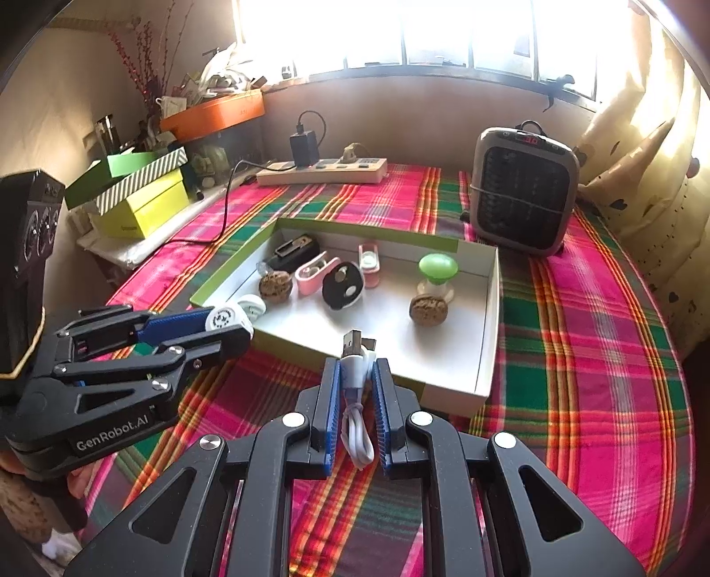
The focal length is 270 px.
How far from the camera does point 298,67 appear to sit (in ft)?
1.617

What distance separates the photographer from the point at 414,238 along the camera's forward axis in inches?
9.78

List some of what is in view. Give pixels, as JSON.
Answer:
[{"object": "white USB cable", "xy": [355, 368]}]

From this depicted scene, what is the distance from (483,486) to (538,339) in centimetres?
17.4

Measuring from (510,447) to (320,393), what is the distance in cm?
6.6

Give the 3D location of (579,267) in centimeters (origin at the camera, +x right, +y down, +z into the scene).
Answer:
(27.3, -3.6, 24.4)

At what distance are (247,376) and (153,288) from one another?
0.725 ft

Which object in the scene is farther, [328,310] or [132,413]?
[328,310]

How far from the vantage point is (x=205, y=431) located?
161 mm

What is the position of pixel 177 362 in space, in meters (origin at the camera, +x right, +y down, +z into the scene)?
(-0.076, 0.028, 0.099)

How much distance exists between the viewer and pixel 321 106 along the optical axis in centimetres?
52.9

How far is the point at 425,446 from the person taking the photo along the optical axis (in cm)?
7.0

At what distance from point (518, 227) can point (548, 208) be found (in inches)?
1.63

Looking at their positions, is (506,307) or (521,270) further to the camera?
(521,270)

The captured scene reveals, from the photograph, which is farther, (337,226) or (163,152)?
(163,152)

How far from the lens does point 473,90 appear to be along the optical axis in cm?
38.3

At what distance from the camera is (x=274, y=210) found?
0.397 metres

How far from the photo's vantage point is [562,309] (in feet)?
0.671
